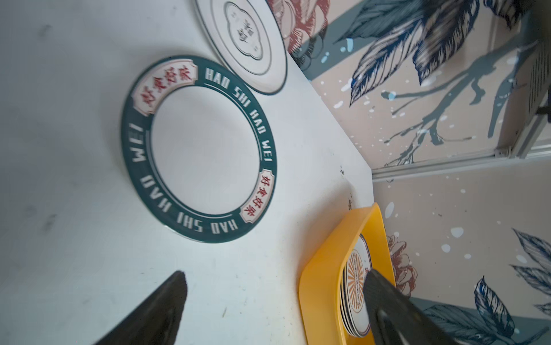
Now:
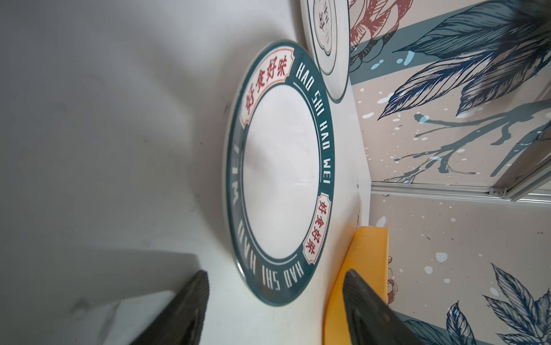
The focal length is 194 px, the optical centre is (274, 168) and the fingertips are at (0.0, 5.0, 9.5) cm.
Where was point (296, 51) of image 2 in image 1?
[196, 61]
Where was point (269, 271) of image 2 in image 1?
[189, 218]
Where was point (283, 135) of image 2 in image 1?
[200, 123]
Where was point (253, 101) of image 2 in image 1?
[154, 98]
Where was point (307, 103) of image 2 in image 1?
[230, 98]
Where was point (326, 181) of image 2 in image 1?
[267, 159]
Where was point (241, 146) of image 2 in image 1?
[145, 128]
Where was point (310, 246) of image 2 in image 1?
[249, 210]
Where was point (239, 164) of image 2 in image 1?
[143, 140]
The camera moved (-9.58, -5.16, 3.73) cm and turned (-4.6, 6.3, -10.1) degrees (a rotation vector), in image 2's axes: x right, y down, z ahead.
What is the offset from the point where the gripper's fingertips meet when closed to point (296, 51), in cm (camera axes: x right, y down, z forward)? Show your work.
Match in image 1: (196, 61)
Lens distortion: small
With the camera's turn undone = (196, 61) rotated by (4.6, -6.3, 10.1) degrees = (189, 18)
Parallax in x = 189 - 296 = -107 px
Pixels from centre = 189 - 274 = -85 px
Depth = (focal length · move right - pixels from centre · move ahead) / parallax = (194 · (-9.58) - (-85) · 3.73) / (-107) = (-1858.52 - (-317.05)) / (-107) = -1541.47 / (-107) = 14.4 cm
Right of the camera ≈ 1.6 cm
Down from the camera ≈ -8.1 cm
From the fingertips = (right, down, depth) - fingertips = (1.6, -8.1, 14.4) - (0.0, 5.0, 9.5) = (1.6, -13.1, 4.9) cm
Between the fingers? no
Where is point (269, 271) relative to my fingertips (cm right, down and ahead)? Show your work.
Match in image 1: (189, 218)
Lens distortion: small
With the camera's turn undone = (189, 218) rotated by (4.6, -6.3, 10.1) degrees = (157, 186)
Parallax in x = 157 - 269 = -112 px
Pixels from centre = 157 - 274 = -117 px
Depth = (focal length · move right - pixels from centre · move ahead) / parallax = (194 · (-9.58) - (-117) · 3.73) / (-112) = (-1858.52 - (-436.41)) / (-112) = -1422.11 / (-112) = 12.7 cm
Right of the camera ≈ -0.4 cm
Down from the camera ≈ 6.3 cm
From the fingertips = (right, down, depth) - fingertips = (-0.4, 6.3, 12.7) - (0.0, 5.0, 9.5) = (-0.4, 1.3, 3.2) cm
Between the fingers? no
